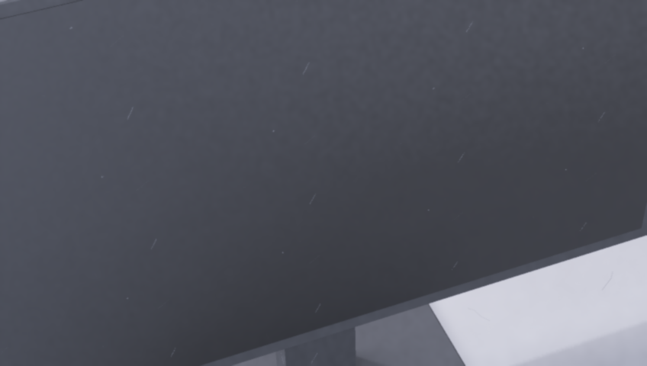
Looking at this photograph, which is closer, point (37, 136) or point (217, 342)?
point (37, 136)

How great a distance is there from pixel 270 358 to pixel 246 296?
14.7cm

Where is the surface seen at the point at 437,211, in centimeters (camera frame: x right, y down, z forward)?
(7.8, 1.9, 82.6)

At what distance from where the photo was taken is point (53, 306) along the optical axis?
75.2 cm

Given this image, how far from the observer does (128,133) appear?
0.69 metres

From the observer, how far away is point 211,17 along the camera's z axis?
2.154 feet

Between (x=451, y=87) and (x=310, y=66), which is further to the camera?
(x=451, y=87)

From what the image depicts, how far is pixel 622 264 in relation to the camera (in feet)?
3.34

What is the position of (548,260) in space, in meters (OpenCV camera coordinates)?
(0.168, 0.058, 0.908)

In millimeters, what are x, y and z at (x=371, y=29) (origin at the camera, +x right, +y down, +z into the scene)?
(28, -89, 702)

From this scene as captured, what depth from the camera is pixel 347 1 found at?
68.3 centimetres

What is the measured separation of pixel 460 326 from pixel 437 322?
0.071 ft

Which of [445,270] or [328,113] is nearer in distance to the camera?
[328,113]

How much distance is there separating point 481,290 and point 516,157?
0.21m

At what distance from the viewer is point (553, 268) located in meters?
1.02

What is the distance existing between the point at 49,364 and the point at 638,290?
1.594 ft

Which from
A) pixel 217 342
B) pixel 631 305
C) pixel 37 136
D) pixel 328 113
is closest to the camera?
pixel 37 136

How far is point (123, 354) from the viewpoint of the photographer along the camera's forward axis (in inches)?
31.62

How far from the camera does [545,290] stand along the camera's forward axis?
1.00m

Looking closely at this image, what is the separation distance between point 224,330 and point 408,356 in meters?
0.18

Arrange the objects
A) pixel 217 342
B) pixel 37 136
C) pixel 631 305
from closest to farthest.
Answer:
pixel 37 136, pixel 217 342, pixel 631 305

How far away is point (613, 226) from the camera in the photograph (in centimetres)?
90.9

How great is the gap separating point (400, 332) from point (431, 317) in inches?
1.16
